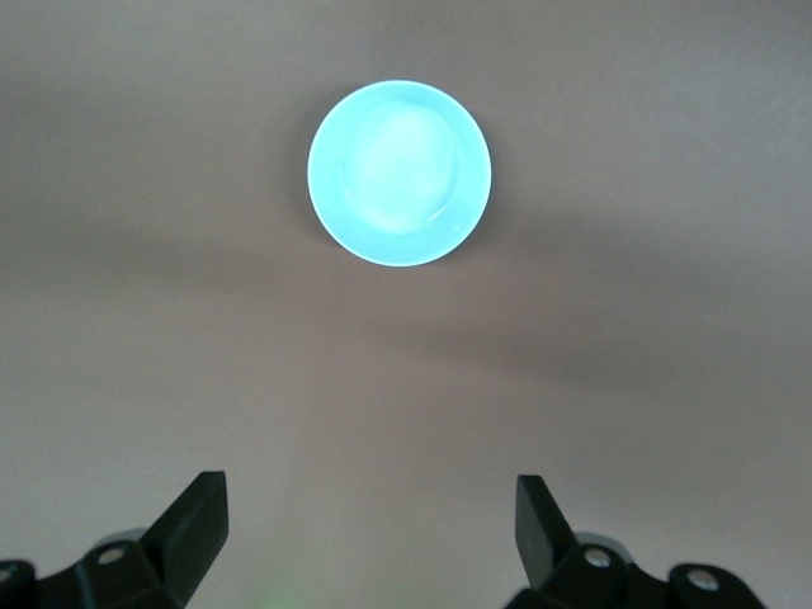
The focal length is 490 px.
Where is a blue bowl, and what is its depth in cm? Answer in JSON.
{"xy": [399, 164], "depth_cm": 35.6}
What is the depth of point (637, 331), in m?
0.411
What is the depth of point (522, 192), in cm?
36.7
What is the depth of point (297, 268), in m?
0.391
